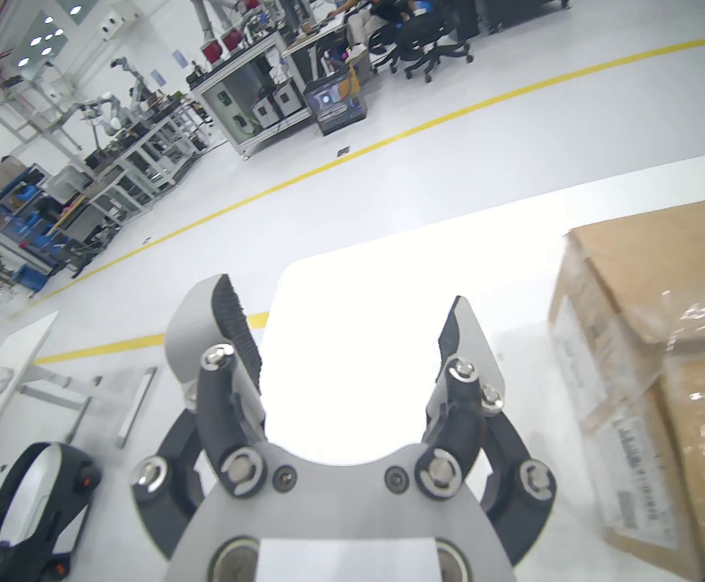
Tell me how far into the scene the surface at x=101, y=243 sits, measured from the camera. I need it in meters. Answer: 4.03 meters
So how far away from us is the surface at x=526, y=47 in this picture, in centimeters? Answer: 200 centimeters
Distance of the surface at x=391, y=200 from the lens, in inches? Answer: 62 inches
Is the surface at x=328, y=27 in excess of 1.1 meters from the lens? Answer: yes
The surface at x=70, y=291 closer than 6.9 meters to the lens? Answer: yes
